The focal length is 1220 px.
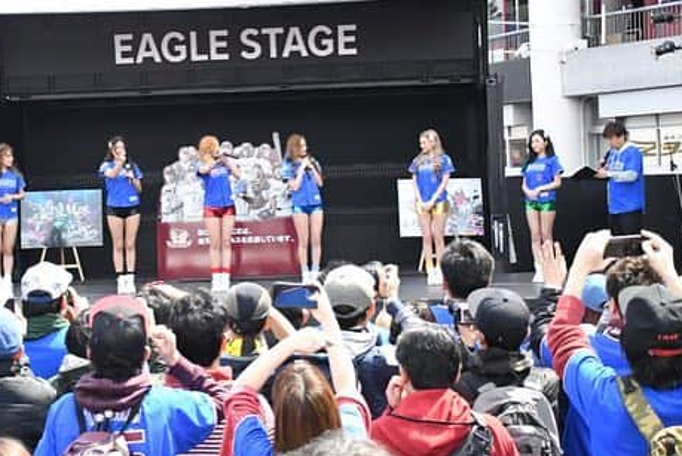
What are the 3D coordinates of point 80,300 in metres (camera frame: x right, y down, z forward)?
(-1.32, 0.37, 6.12)

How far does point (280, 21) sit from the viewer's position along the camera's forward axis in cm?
1313

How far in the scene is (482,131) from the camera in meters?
13.7

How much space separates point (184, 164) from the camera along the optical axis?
13895mm

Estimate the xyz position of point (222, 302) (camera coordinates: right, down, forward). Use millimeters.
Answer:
(-426, 266, 4365)

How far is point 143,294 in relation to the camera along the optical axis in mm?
5096

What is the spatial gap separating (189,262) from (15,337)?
9654mm

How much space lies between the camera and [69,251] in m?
13.9

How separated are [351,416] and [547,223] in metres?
9.64

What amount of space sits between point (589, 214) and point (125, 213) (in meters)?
5.65

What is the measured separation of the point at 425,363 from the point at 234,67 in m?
10.4

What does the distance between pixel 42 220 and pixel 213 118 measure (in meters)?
2.30

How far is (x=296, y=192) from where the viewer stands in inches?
491

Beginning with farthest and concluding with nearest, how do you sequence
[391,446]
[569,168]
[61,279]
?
1. [569,168]
2. [61,279]
3. [391,446]

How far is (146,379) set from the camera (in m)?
3.51

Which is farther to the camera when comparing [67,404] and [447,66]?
[447,66]

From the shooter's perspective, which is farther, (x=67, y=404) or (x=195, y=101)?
(x=195, y=101)

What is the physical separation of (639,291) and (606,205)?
37.6 feet

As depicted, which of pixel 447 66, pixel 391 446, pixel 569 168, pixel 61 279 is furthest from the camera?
pixel 569 168

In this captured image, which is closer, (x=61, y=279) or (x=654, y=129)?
(x=61, y=279)

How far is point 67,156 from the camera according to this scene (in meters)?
13.9

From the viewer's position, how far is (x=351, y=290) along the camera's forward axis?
4.27 m

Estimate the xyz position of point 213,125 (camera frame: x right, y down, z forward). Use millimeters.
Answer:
(-1486, -1194, 14111)
